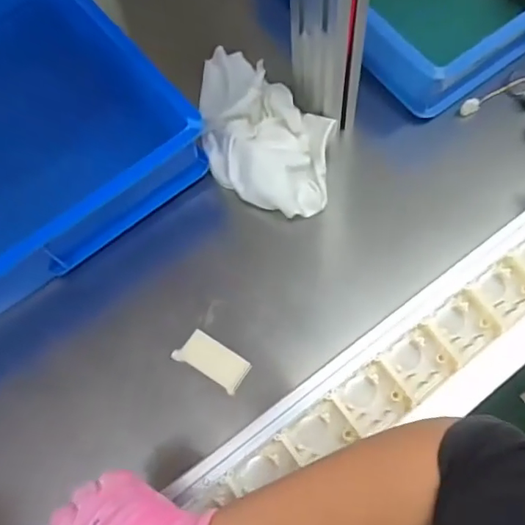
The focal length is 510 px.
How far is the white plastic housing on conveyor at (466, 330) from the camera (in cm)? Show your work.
Edges: (443, 304), (482, 349)
Real span ≈ 5.1 cm
Apparent span = √((482 − 443)² + (349 − 304)²) = 60 px
Distance from the camera = focal length × real span / apparent span = 510 × 5.1 / 60 = 43.4 cm
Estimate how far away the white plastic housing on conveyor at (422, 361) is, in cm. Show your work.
Edges: (398, 340), (435, 388)
Real span ≈ 5.0 cm
Apparent span = √((435 − 398)² + (388 − 340)²) = 61 px
Distance from the camera = focal length × real span / apparent span = 510 × 5.0 / 61 = 41.8 cm
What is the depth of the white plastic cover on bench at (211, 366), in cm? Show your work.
Edges: (184, 343), (242, 381)
Real span ≈ 7.3 cm
Apparent span = √((242 − 184)² + (381 − 343)²) = 69 px
Distance from the camera = focal length × real span / apparent span = 510 × 7.3 / 69 = 54.0 cm
